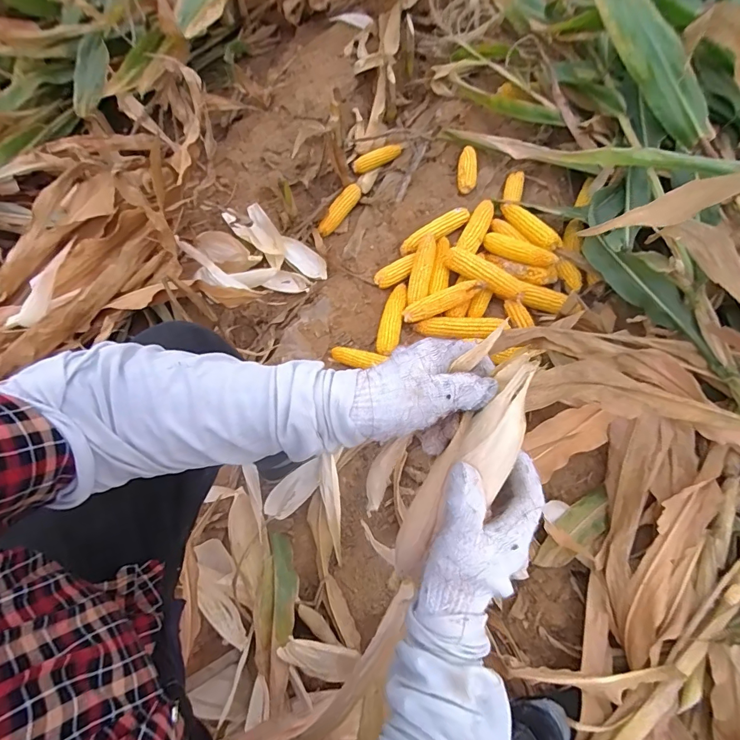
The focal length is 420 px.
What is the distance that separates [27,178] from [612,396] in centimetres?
141.9

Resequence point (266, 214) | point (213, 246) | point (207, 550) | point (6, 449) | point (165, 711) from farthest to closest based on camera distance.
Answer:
point (266, 214) > point (213, 246) > point (207, 550) > point (165, 711) > point (6, 449)

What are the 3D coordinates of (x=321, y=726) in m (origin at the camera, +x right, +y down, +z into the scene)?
(-0.047, 0.347, 0.406)

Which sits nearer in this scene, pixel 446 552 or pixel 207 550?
pixel 446 552

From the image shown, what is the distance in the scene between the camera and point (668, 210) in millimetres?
452

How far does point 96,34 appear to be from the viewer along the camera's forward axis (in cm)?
108.5

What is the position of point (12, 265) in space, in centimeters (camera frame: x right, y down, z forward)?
(-72.9, -21.4, 85.2)

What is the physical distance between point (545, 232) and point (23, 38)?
138.8 cm

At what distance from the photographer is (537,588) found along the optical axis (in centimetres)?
76.5

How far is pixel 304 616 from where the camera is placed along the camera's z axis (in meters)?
0.732

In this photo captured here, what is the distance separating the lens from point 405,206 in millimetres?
1090

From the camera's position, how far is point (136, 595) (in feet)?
1.334

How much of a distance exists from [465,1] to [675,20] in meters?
0.621

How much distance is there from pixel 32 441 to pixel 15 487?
0.029m

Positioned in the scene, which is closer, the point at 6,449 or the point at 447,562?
the point at 6,449

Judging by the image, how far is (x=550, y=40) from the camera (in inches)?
45.03

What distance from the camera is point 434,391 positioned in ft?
1.060

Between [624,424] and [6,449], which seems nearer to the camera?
[6,449]

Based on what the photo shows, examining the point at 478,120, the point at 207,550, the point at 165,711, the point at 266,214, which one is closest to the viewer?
the point at 165,711

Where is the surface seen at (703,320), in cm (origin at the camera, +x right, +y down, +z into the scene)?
(63.6, -9.5, 79.5)

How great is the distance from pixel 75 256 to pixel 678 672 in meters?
1.222

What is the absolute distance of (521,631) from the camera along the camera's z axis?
2.438 feet

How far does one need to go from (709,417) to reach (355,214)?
925 mm
